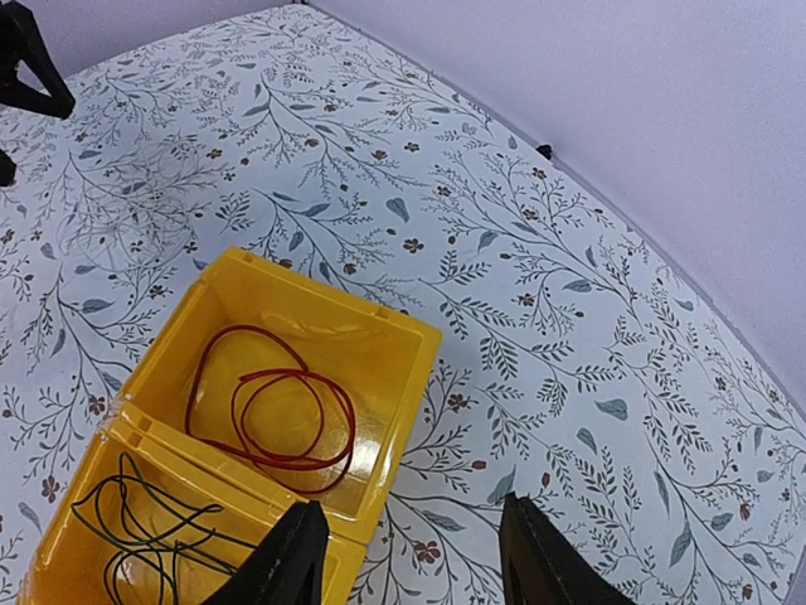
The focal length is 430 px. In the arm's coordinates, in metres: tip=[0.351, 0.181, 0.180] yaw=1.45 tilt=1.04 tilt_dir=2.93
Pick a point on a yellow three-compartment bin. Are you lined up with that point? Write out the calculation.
Yellow three-compartment bin: at (373, 349)
Spot straight below the gripper: (378, 535)
Offset right in the picture: about -0.001 m
Offset up in the picture: about 0.111 m
Picture right, in the arm's axes = (cos(yaw), sin(yaw)) = (cos(1.45), sin(1.45)) = (0.121, 0.993)
Picture up, in the arm's axes = (-sin(yaw), cos(yaw)) = (-0.993, 0.121)
Move = offset right * picture right + offset up * picture up = -0.001 * (0.121, 0.993) + 0.111 * (-0.993, 0.121) = (-0.110, 0.012) m
New position = tip + move = (0.351, 0.181) + (-0.110, 0.012) = (0.241, 0.193) m
Length of the move = sqrt((-0.110)^2 + 0.012^2) = 0.111 m
Lined up (within 0.02 m)? 0.111 >= 0.02, so no
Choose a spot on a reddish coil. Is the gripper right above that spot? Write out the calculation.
Reddish coil: at (300, 463)
Spot straight below the gripper: (378, 535)
Offset right in the picture: about -0.044 m
Offset up in the picture: about 0.048 m
Picture right, in the arm's axes = (cos(yaw), sin(yaw)) = (cos(1.45), sin(1.45)) = (0.121, 0.993)
Picture up, in the arm's axes = (-sin(yaw), cos(yaw)) = (-0.993, 0.121)
Move = offset right * picture right + offset up * picture up = -0.044 * (0.121, 0.993) + 0.048 * (-0.993, 0.121) = (-0.053, -0.038) m
New position = tip + move = (0.351, 0.181) + (-0.053, -0.038) = (0.298, 0.143) m
Length of the move = sqrt((-0.053)^2 + (-0.038)^2) = 0.065 m
Lined up (within 0.02 m)? 0.065 >= 0.02, so no
